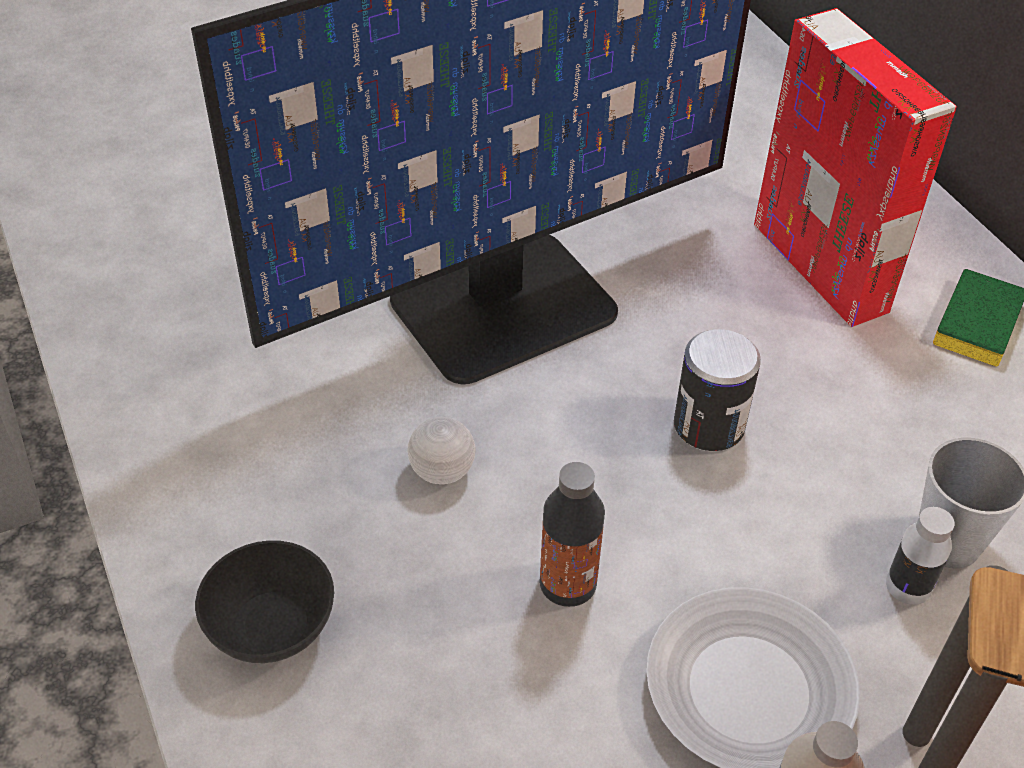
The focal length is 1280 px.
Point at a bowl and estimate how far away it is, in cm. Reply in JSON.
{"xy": [265, 601], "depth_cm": 117.4}
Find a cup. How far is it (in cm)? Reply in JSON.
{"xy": [976, 487], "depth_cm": 121.6}
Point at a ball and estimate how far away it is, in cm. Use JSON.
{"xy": [441, 450], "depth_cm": 122.6}
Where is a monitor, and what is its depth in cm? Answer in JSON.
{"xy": [454, 155], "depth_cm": 124.4}
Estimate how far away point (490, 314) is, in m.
1.423
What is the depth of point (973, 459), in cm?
120.0
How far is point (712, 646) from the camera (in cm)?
114.8
